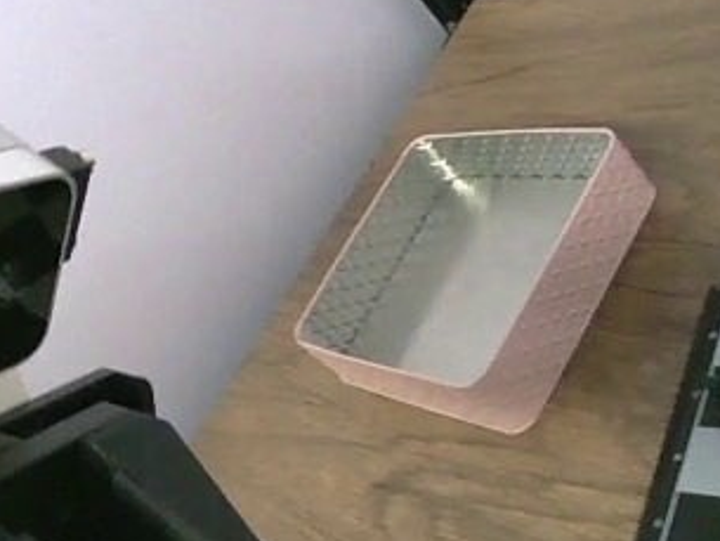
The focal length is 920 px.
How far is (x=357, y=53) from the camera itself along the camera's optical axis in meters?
0.845

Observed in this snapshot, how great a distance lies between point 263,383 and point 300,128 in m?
0.247

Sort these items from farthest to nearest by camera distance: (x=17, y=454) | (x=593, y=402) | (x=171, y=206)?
(x=171, y=206) > (x=593, y=402) > (x=17, y=454)

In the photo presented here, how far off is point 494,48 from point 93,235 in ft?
1.149

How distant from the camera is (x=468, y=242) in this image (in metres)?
0.631

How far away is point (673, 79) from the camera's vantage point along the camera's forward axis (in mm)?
597

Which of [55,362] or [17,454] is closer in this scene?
[17,454]

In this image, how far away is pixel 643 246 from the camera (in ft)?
1.730

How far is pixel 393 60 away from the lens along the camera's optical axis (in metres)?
0.871

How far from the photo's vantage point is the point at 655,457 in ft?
1.453

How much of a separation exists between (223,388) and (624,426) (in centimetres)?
41.1

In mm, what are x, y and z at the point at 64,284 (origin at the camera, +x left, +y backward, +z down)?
(228, -695, 11)

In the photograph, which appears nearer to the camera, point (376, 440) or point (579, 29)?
point (376, 440)

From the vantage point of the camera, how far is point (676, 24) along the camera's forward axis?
2.058ft

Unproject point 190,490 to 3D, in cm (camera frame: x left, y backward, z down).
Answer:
(3.3, -17.4, 4.3)

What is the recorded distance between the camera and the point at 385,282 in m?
0.649

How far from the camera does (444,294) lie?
61.4cm

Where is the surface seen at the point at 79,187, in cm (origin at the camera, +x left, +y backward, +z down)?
(5.0, -16.0, -1.5)

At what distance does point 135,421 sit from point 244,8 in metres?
0.636

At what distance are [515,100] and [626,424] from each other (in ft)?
1.000

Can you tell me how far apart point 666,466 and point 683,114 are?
0.792 ft

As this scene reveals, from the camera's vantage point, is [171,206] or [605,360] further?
[171,206]

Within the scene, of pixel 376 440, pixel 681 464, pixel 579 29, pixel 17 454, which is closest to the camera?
pixel 17 454
